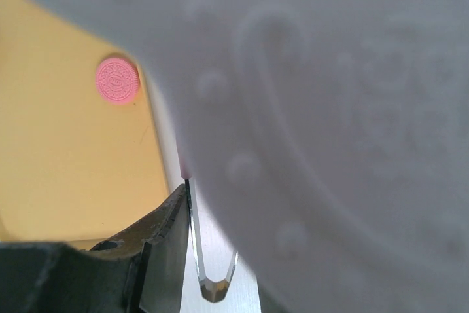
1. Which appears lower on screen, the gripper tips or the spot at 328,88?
The gripper tips.
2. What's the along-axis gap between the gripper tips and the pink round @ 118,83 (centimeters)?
About 14.5 cm.
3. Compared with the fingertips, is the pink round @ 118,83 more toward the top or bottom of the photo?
Top.
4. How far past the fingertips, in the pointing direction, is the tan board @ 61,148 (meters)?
About 0.118 m.
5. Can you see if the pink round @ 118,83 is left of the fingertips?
Yep.
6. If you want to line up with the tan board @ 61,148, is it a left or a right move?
Left.
